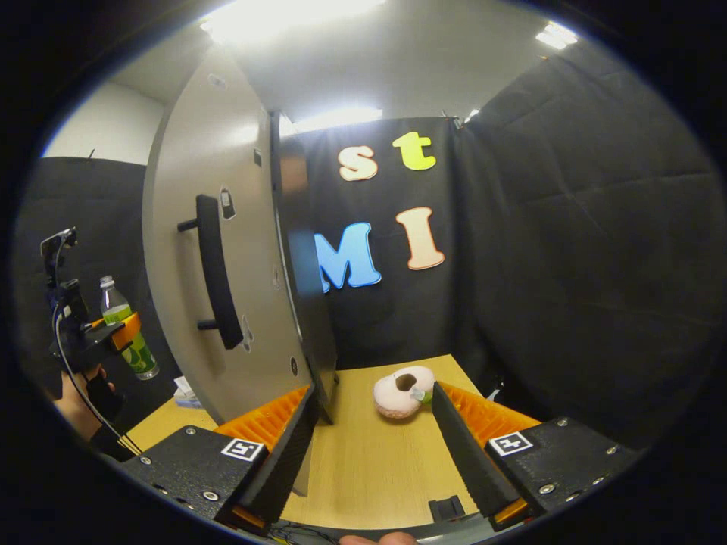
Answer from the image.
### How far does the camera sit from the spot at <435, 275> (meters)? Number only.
0.951

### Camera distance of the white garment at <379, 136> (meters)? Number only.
not in view

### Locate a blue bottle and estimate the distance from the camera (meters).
can't see any blue bottle

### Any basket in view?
no

